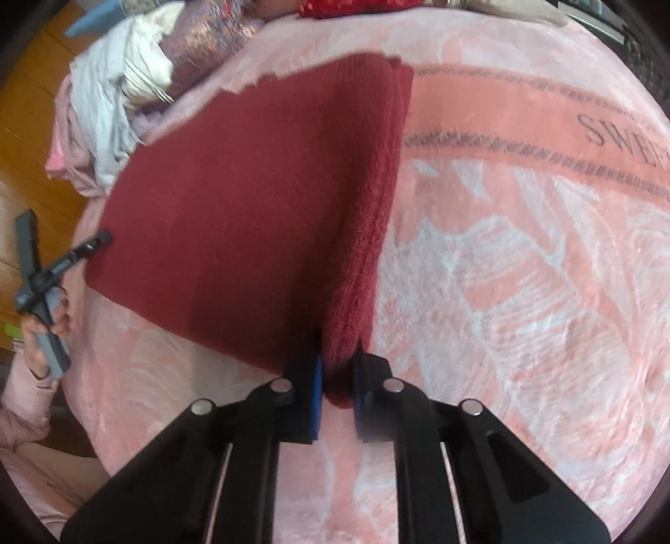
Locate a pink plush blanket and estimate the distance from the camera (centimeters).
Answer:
(524, 272), 11.6 centimeters

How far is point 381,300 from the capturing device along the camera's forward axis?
0.461 feet

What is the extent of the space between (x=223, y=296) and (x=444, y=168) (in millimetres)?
169

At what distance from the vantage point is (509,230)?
12.5cm

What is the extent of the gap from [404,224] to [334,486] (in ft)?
0.540

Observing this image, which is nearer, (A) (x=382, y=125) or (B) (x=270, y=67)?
(A) (x=382, y=125)

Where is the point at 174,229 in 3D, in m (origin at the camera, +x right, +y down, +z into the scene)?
(-0.143, -0.041, 0.193)

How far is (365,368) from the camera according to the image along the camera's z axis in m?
0.090

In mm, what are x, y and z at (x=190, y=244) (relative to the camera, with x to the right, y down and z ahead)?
(-116, -25, 182)

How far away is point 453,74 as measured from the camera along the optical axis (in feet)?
0.562

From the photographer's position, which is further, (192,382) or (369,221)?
(192,382)

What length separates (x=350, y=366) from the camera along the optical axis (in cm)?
10.6

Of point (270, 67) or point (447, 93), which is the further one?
point (270, 67)

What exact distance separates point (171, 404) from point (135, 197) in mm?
243

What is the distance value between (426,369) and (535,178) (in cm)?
14.3

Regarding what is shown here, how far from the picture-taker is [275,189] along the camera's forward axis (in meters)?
0.167

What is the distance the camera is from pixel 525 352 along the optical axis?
0.343 feet

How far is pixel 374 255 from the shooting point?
121 millimetres
